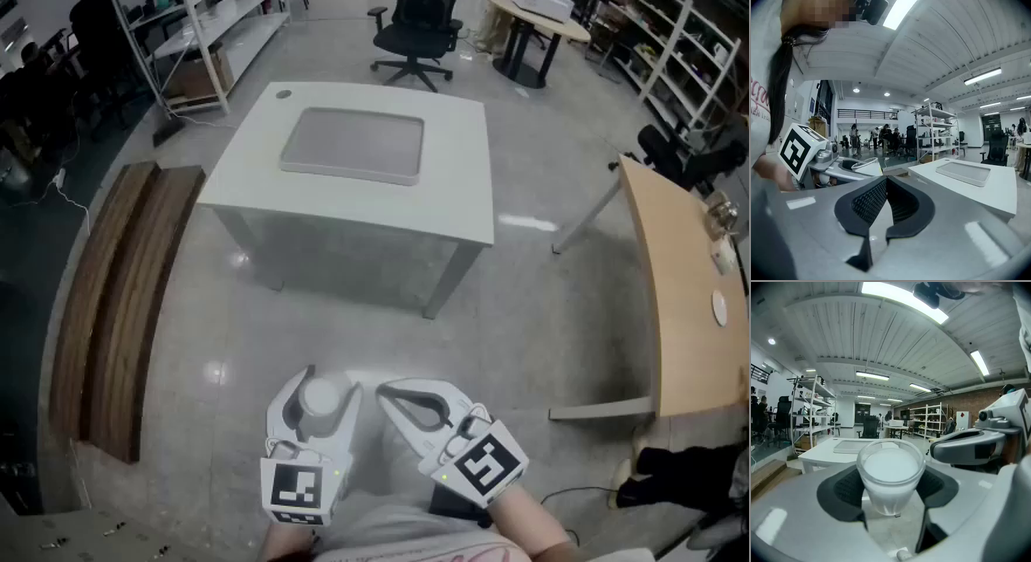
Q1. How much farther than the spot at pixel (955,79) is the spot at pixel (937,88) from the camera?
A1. The range offset of the spot at pixel (937,88) beyond the spot at pixel (955,79) is 1.9ft.

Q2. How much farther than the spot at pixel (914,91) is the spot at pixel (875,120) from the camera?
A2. The range offset of the spot at pixel (875,120) beyond the spot at pixel (914,91) is 13.5ft.

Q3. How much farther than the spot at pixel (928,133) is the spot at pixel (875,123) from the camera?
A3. The range offset of the spot at pixel (875,123) beyond the spot at pixel (928,133) is 14.3ft.

